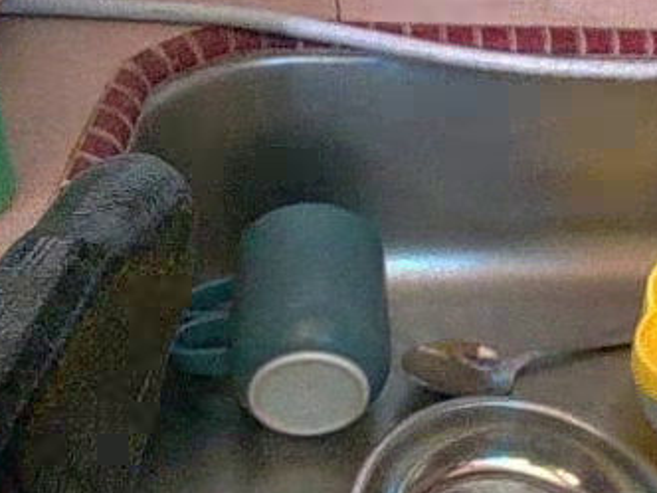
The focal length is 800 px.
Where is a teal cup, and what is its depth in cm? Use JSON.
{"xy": [295, 327], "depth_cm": 35.4}
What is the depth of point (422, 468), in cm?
35.7
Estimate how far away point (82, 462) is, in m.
0.069
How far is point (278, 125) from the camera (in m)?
0.412
